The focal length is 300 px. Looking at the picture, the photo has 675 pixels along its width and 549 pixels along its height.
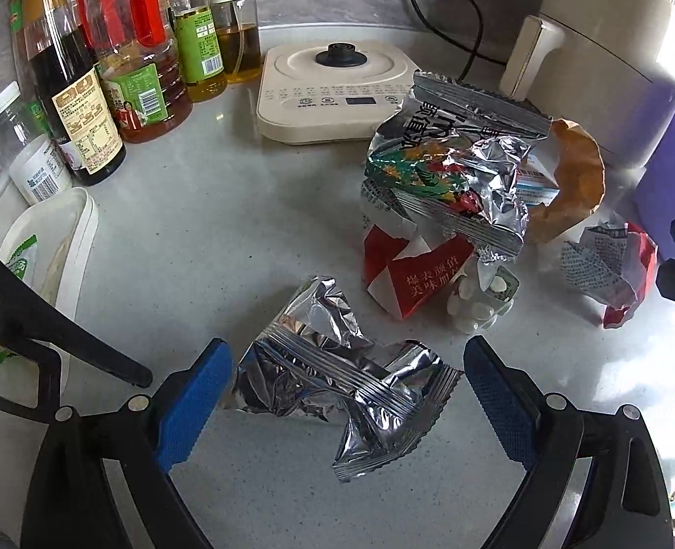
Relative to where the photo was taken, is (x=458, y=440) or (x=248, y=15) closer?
(x=458, y=440)

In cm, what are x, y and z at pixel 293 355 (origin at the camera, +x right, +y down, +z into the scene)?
(-1.7, 3.0, 11.1)

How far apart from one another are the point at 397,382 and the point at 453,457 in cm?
5.9

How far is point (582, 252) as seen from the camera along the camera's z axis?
0.442 feet

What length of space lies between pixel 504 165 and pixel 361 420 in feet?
0.413

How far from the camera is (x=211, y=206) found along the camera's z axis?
0.192m

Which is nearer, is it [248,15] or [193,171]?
[193,171]

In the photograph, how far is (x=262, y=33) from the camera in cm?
29.7

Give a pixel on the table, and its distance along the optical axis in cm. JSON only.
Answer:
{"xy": [189, 236], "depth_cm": 17.8}

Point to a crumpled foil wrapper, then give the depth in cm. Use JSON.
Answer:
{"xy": [340, 384], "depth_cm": 10.2}

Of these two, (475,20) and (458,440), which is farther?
(475,20)

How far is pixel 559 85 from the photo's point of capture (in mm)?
228

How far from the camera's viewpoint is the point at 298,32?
0.301m

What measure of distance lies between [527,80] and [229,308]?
361 millimetres

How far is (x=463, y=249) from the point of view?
13.9cm

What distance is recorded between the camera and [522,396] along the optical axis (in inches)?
2.72

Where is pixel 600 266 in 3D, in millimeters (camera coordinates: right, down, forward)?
(151, -2, 126)

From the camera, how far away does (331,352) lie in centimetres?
11.0

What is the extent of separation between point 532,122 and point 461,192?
0.046 m
